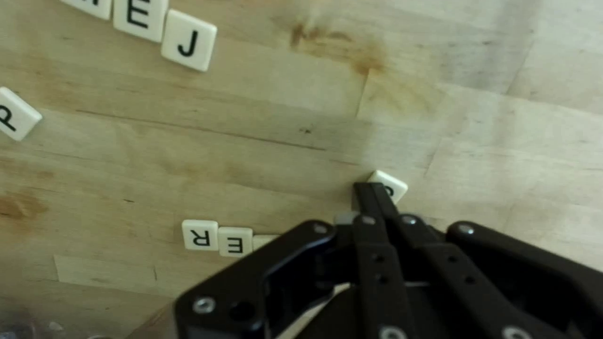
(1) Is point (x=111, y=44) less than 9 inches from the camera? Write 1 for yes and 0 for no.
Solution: 1
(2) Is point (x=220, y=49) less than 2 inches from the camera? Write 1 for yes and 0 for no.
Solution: 0
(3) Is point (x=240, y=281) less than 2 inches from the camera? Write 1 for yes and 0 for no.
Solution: 0
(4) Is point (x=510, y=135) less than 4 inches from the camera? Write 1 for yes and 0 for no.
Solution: 0
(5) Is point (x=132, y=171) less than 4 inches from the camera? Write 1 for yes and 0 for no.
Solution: 0
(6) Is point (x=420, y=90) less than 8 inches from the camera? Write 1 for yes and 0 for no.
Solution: 1
